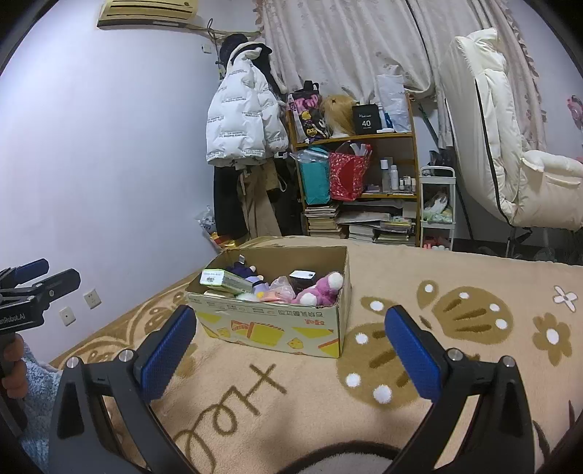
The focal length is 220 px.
1. How much farther from the camera is the green-white pack at column 222, row 279 than the pink plush toy at column 321, row 290?
Approximately 4.8 cm.
2. Let me know the depth of the cardboard box at column 277, row 326.
Approximately 28.8 cm.
3. Work out how far the surface at column 362, row 89 is from the camera's viewpoint.
Approximately 102.4 cm.
4. is the surface at column 357, row 327 behind the surface at column 373, row 221 depth-wise
No.
5. The surface at column 278, row 393 is how far from the camera?
Approximately 25.2 cm.
6. The surface at column 410, row 416 — depth?
Approximately 17.4 cm.
7. So how far away from us is the surface at column 442, row 276 in this picture?
Approximately 40.1 cm.
8. Now find how far the green-white pack at column 222, row 279 is from the pink plush toy at column 321, row 290.
Approximately 14.8 cm.
